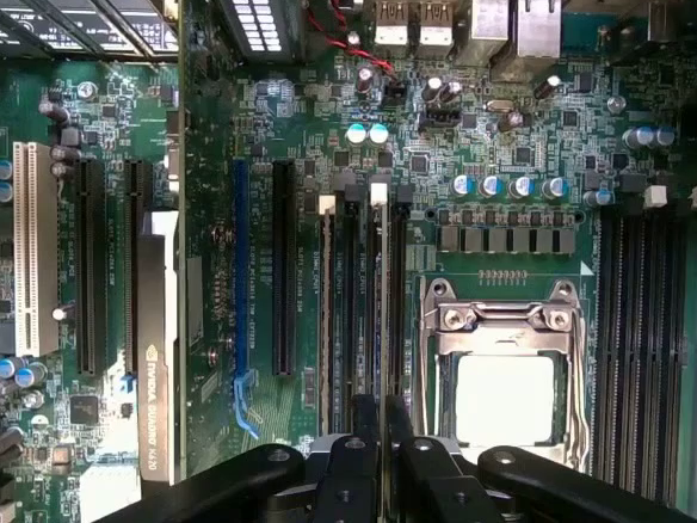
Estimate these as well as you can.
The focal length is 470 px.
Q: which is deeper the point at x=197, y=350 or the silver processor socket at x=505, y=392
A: silver processor socket at x=505, y=392
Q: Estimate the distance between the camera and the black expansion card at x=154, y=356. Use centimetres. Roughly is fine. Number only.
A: 13
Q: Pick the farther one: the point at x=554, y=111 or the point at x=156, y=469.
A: point at x=554, y=111
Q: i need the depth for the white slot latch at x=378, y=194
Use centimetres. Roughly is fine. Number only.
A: 19
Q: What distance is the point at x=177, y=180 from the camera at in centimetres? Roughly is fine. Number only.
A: 13
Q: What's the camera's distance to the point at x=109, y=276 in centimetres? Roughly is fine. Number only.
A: 20
